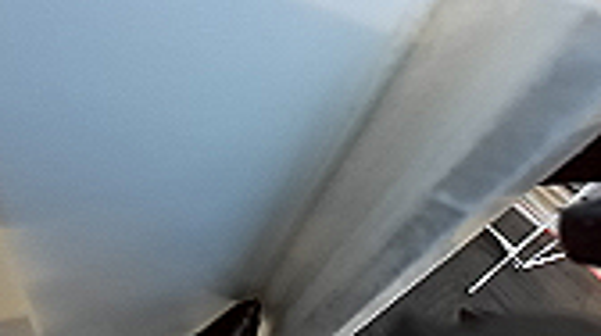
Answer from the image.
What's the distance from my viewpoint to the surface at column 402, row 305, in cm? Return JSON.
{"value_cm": 133.1}
